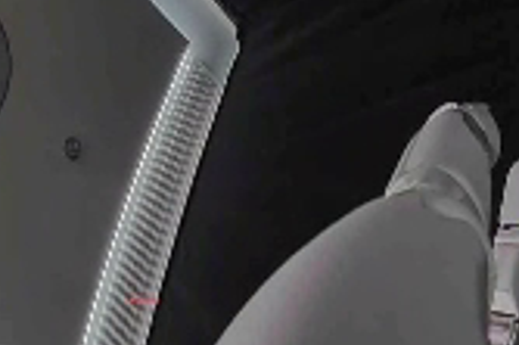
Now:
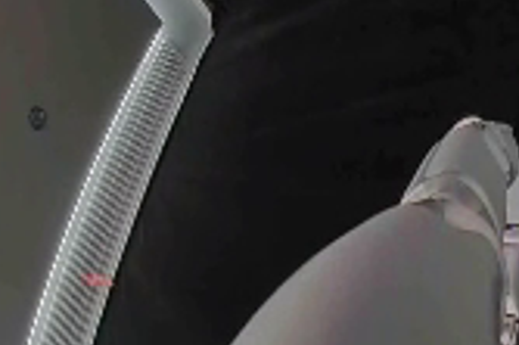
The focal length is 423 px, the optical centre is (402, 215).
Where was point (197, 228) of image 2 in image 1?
[237, 240]
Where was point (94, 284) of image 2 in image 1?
[139, 304]
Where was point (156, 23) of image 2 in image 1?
[183, 43]
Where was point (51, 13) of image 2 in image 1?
[77, 45]
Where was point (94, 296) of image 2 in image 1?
[141, 315]
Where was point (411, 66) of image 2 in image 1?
[442, 55]
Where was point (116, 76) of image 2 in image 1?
[147, 99]
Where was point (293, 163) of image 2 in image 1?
[330, 165]
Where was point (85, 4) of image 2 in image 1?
[111, 32]
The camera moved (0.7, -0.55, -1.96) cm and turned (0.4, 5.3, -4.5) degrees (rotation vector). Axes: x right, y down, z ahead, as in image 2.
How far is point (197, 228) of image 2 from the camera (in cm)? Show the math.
In image 1: (237, 240)
Lens distortion: too large to triangulate
Estimated depth ≈ 122.4 cm
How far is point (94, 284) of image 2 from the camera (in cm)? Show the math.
In image 1: (139, 304)
Lens distortion: too large to triangulate
Estimated depth ≈ 126.4 cm
